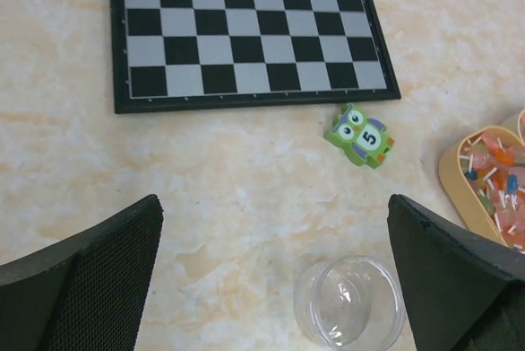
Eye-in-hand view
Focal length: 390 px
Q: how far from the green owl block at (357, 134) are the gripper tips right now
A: about 0.296 m
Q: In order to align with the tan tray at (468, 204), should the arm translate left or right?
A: right
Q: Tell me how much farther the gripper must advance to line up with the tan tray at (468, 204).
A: about 0.148 m
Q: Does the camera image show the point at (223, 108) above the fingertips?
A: yes
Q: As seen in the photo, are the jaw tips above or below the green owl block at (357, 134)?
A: below
